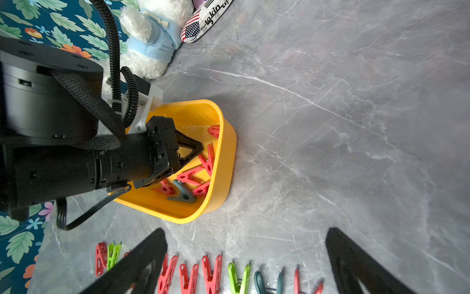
Fingertips to the red clothespin seen at (x=213, y=281): how far? 18.3 centimeters.
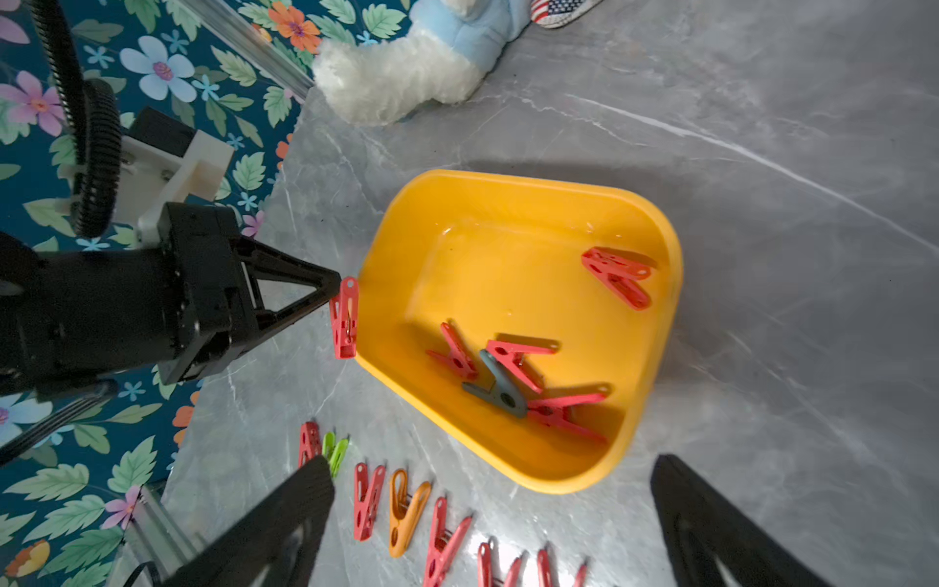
Fingertips to the red clothespin seen at (x=614, y=270): how far? 17.2 centimeters.
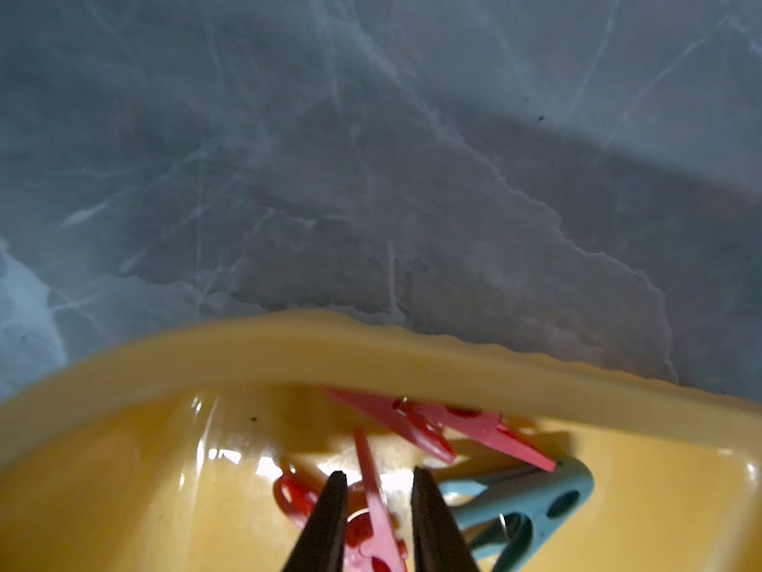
Fingertips to the red clothespin seen at (x=376, y=550): how far? 3.1 centimeters.
